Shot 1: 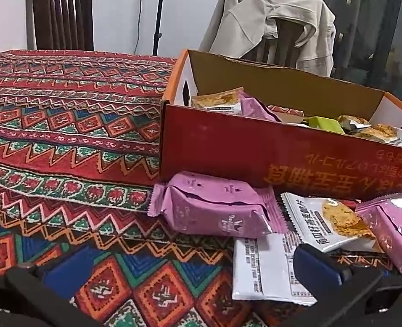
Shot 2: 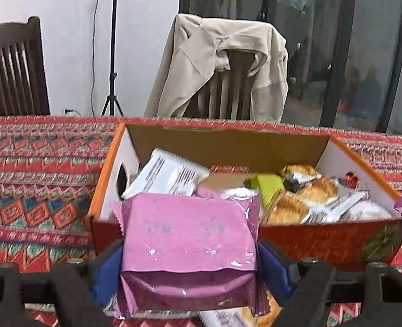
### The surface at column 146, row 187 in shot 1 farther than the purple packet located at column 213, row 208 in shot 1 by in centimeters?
6cm.

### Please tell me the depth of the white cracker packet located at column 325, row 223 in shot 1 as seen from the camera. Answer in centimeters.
23cm.

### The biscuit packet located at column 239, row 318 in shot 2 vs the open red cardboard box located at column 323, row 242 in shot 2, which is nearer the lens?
The biscuit packet.

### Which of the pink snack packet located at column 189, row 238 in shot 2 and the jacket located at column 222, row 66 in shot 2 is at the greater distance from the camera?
The jacket.

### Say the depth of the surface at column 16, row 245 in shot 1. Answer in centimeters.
18cm.

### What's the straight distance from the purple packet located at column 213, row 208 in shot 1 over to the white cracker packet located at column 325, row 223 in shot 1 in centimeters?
9cm.

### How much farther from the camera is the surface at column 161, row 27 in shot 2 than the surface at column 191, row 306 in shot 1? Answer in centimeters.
155cm.

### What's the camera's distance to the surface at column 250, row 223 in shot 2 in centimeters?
15cm.

